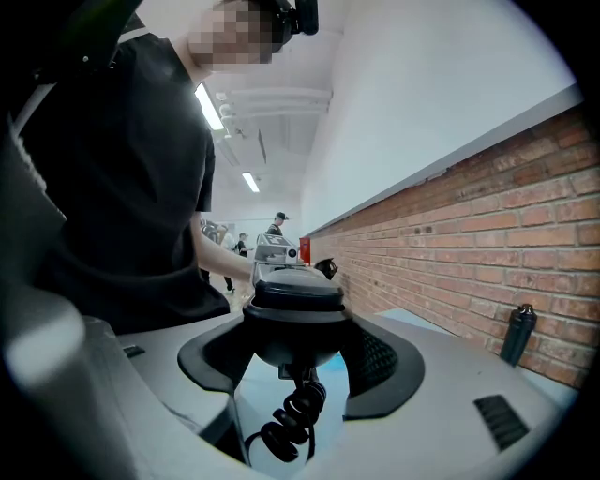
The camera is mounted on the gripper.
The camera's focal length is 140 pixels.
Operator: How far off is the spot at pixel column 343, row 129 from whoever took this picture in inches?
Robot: 40.5 inches.
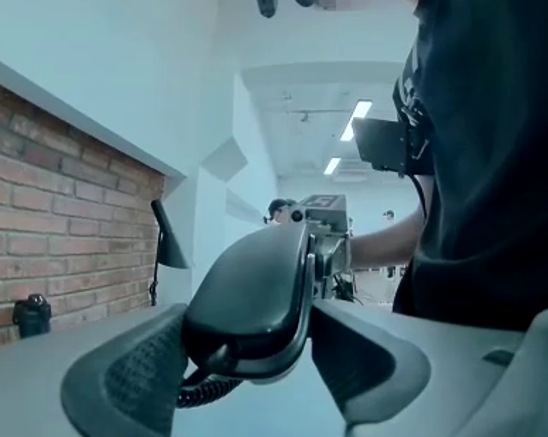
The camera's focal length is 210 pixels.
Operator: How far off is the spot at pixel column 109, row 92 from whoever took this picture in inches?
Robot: 16.7 inches.
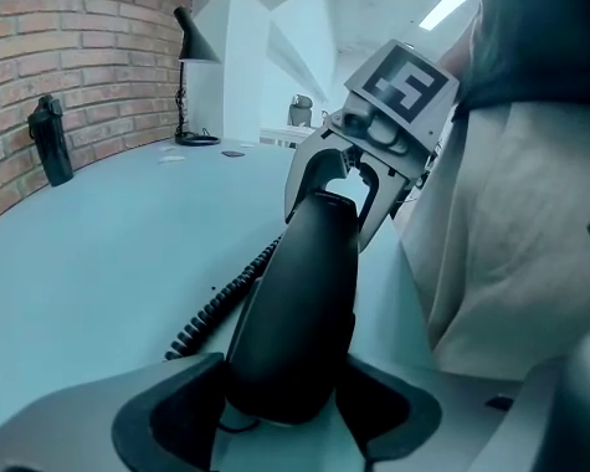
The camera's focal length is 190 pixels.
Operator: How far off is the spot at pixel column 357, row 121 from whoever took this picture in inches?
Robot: 6.4 inches.
